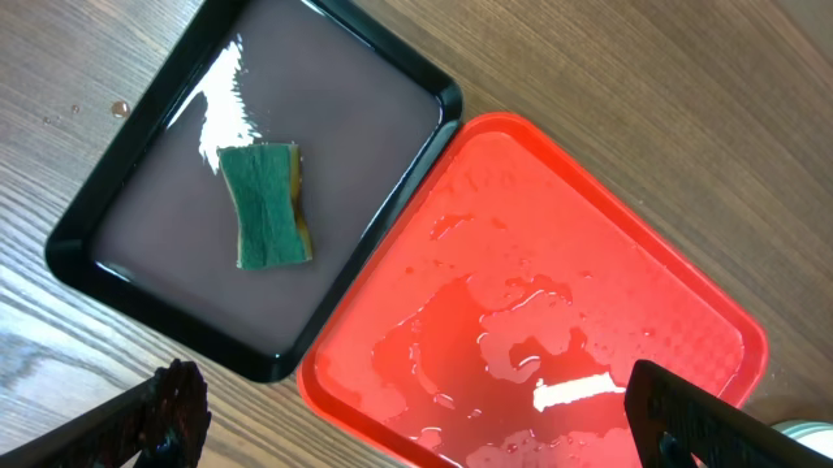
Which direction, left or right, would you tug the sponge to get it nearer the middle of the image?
right
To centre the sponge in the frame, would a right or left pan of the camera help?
left
